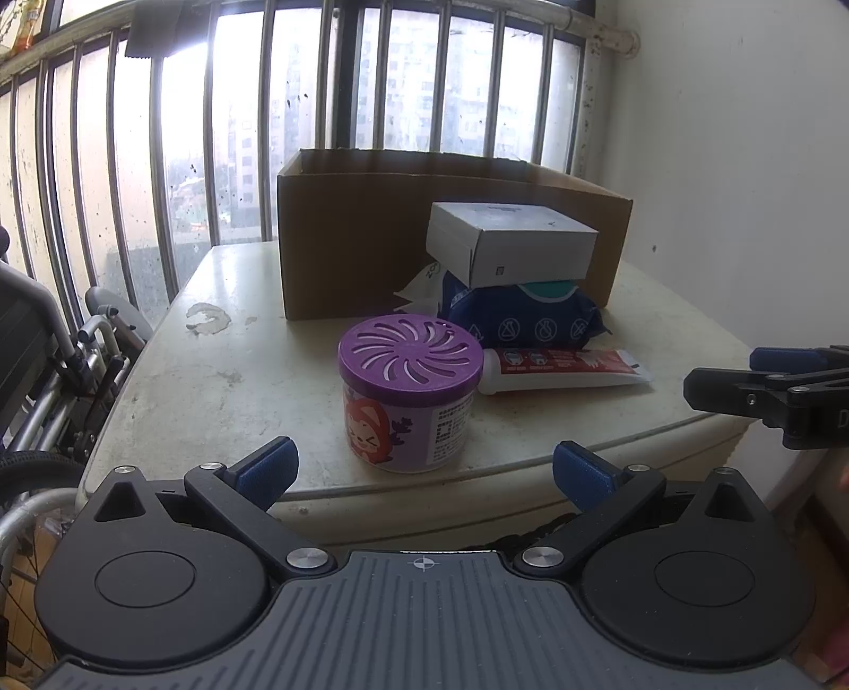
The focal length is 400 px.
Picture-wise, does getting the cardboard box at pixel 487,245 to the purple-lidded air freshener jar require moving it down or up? Down
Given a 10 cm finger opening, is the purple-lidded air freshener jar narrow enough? Yes
